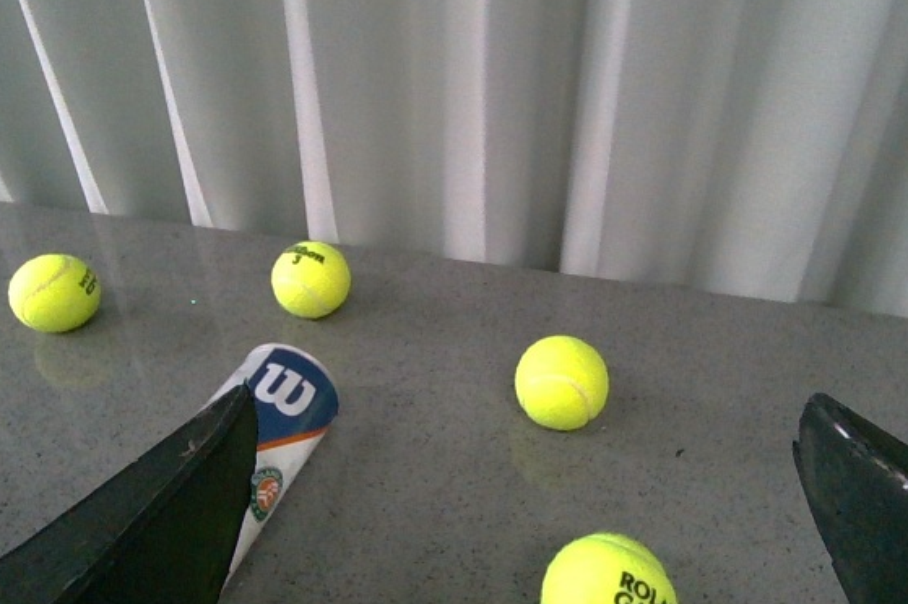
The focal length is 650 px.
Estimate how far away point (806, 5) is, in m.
0.511
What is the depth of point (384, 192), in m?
0.689
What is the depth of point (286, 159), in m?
0.704
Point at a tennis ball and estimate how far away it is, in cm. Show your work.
Pixel: (609, 595)
Edges: (543, 588), (673, 588)
Size in the image = 673 - 543 = 130 px
Real size ~ 6.4 cm
Depth = focal length * real size / size in the image = 650 * 6.4 / 130 = 32.0 cm
